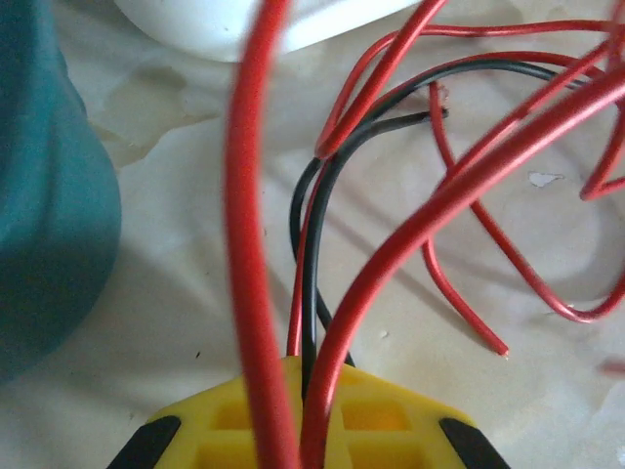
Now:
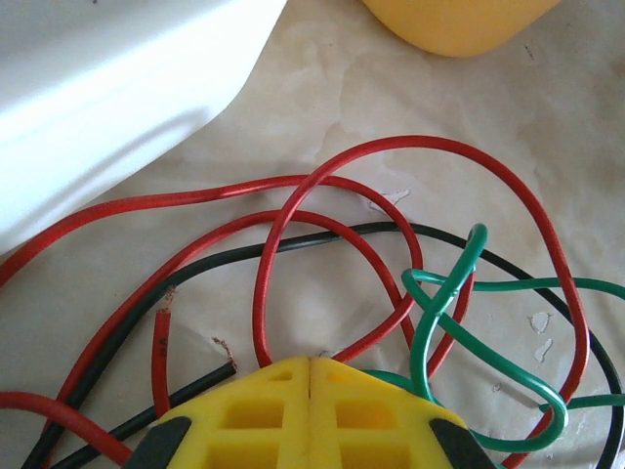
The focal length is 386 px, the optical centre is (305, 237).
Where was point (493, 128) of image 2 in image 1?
out of view
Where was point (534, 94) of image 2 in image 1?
out of view
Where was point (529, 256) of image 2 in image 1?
out of view
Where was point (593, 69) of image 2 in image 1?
out of view
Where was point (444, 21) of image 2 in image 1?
out of view
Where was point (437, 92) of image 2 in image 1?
out of view
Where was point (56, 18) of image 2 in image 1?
out of view
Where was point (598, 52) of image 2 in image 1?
out of view
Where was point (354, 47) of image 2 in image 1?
out of view
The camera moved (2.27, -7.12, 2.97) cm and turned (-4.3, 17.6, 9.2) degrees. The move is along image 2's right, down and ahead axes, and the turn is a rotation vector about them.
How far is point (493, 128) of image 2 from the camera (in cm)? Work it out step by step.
Match in image 1: out of view, so can't triangulate
Depth ≈ 15.2 cm
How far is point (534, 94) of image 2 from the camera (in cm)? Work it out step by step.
Match in image 1: out of view, so can't triangulate
Depth ≈ 16.6 cm
